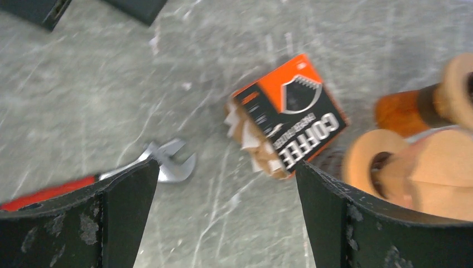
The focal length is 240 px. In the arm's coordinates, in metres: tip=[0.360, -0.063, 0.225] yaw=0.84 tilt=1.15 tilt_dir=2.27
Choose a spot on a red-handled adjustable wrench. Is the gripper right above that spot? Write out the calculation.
Red-handled adjustable wrench: pixel (174, 172)
Where the gripper would land: (188, 180)
Gap right in the picture ≈ -0.020 m
Gap up in the picture ≈ 0.007 m
Picture right, in the arm's axes = (cos(yaw), sin(yaw)) = (cos(0.84), sin(0.84)) = (0.667, 0.745)
Picture up, in the arm's axes = (-sin(yaw), cos(yaw)) = (-0.745, 0.667)
Move = gap right × picture right + gap up × picture up = -0.020 × (0.667, 0.745) + 0.007 × (-0.745, 0.667) = (-0.019, -0.010) m
Goal = tip + move = (0.360, -0.063) + (-0.019, -0.010) = (0.341, -0.073) m
Distance to move = √((-0.019)² + (-0.010)²) = 0.021 m
Lined up (within 0.02 m)? 0.021 ≥ 0.02, so no
